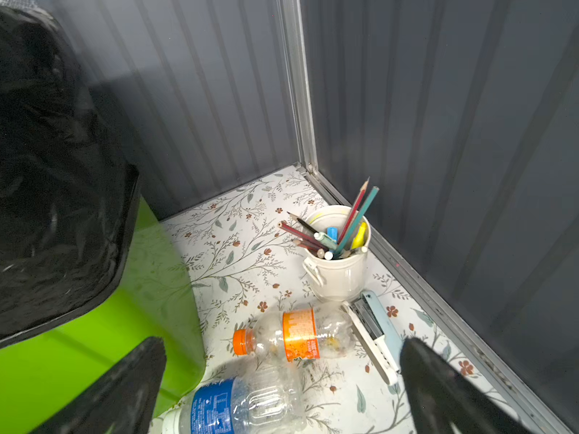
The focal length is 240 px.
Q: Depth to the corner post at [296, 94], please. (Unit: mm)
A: The depth is 563 mm.
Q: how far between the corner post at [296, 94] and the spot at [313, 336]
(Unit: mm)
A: ~483 mm
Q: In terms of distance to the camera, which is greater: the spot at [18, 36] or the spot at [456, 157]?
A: The spot at [456, 157] is more distant.
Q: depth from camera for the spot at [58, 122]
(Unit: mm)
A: It's 181 mm away.
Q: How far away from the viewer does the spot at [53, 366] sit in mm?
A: It's roughly 192 mm from the lens.
